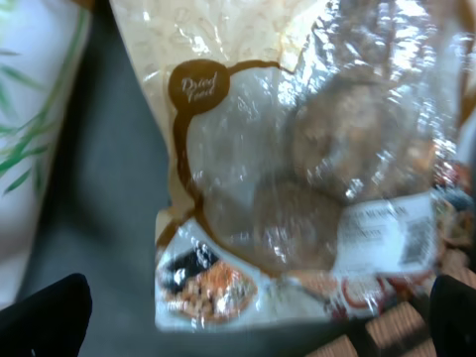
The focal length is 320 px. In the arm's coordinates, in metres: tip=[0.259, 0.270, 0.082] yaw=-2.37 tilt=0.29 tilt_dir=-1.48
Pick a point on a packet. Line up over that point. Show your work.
Packet: pixel (8, 59)
Spot straight below the gripper: (229, 218)
Gap right in the image ≈ -0.066 m
Gap up in the image ≈ 0.067 m
Image right, in the arm's axes = (cos(yaw), sin(yaw)) = (cos(-2.37), sin(-2.37)) = (-0.717, -0.697)
Image up, in the arm's axes = (-sin(yaw), cos(yaw)) = (0.697, -0.717)
Move = gap right × image right + gap up × image up = -0.066 × (-0.717, -0.697) + 0.067 × (0.697, -0.717) = (0.094, -0.002) m
Target = tip + move = (0.259, 0.270) + (0.094, -0.002) = (0.353, 0.268) m
Distance to move = √(0.094² + (-0.002)²) = 0.094 m
Lined up to begin with (within 0.02 m)? 0.094 ≥ 0.02, so no
